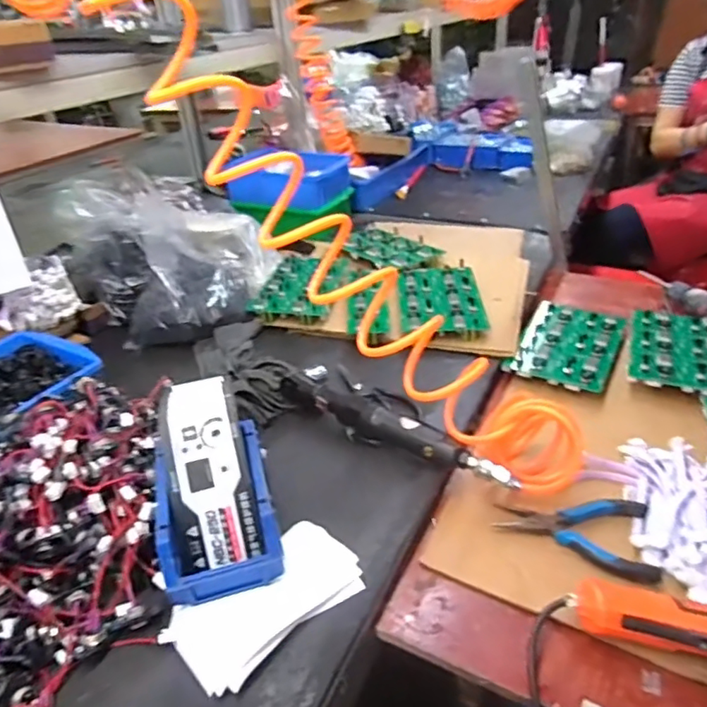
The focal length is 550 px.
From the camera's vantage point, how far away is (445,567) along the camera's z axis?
544 mm

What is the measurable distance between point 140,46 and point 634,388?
36.93 inches

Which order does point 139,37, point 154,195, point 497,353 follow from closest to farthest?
point 497,353 → point 139,37 → point 154,195

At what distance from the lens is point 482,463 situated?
0.576 meters

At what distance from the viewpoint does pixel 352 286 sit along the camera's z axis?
1.878 feet

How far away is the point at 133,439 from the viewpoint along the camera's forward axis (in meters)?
0.584

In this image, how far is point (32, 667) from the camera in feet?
1.416

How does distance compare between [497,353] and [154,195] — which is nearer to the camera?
[497,353]

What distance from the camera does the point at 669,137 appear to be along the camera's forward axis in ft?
5.916

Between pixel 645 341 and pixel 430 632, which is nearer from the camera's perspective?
pixel 430 632

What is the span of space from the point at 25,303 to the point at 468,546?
2.324 ft

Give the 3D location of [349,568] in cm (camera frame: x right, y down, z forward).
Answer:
(-0.4, 19.9, 50.8)

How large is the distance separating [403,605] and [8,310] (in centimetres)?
69.6

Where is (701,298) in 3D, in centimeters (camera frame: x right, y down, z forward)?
(57.2, -9.0, 90.1)

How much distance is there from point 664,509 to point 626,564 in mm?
82

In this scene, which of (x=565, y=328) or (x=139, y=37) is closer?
(x=565, y=328)

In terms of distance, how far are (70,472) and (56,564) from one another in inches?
3.24

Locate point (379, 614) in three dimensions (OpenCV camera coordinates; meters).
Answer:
(0.023, 0.236, 0.495)

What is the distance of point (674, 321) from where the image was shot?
0.856m

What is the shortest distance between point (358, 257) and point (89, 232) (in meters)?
0.459

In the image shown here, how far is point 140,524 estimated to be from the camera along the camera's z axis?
0.499 metres

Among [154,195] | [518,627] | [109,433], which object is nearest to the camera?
[518,627]

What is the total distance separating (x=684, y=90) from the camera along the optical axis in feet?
5.931
